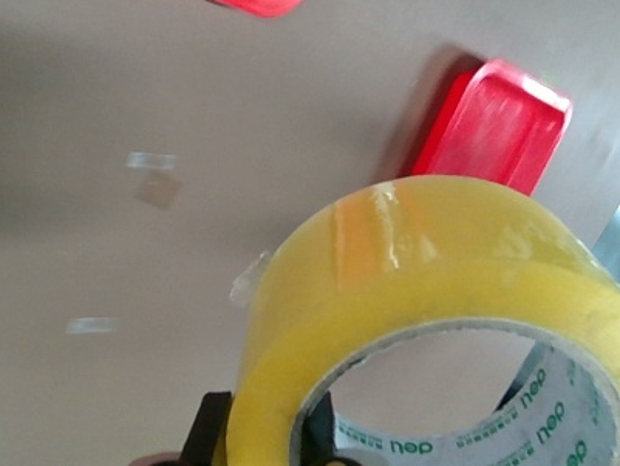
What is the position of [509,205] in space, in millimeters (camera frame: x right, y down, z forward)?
(50, -7, 149)

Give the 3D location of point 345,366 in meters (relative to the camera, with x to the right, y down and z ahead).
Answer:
(0.008, 0.029, 0.135)

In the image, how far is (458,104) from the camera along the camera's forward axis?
1.884 ft

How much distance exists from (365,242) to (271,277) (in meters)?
0.04

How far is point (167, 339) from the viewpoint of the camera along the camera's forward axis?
19.62 inches

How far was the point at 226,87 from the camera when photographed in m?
0.41

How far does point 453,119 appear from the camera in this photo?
58.2 cm

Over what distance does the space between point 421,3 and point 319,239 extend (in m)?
0.40

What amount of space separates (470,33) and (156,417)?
459 millimetres

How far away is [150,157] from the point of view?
1.291 ft

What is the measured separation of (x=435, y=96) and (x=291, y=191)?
0.602 feet

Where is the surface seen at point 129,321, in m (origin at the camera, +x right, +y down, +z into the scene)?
(-0.138, 0.067, 0.459)

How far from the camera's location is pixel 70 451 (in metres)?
0.49

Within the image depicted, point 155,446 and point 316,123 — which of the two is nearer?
point 316,123

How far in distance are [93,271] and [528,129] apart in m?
0.54

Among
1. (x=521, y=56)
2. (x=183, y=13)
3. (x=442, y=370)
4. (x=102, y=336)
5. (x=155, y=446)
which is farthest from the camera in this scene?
(x=442, y=370)

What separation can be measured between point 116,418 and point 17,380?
0.366ft

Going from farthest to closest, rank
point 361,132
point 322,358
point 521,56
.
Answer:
1. point 521,56
2. point 361,132
3. point 322,358

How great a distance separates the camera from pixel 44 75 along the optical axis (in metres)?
0.32

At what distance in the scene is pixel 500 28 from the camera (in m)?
0.60

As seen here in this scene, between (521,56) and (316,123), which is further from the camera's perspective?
(521,56)

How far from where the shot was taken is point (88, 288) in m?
0.42

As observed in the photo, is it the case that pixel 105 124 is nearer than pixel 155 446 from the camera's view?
Yes
